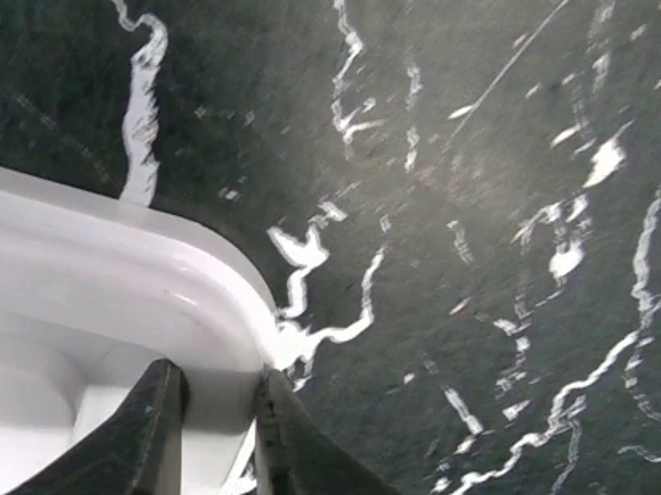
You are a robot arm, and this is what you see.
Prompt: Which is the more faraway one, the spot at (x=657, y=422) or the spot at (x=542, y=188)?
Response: The spot at (x=657, y=422).

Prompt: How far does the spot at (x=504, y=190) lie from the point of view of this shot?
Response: 14.6 centimeters.

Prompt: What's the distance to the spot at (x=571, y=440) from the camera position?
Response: 18.2 centimeters.

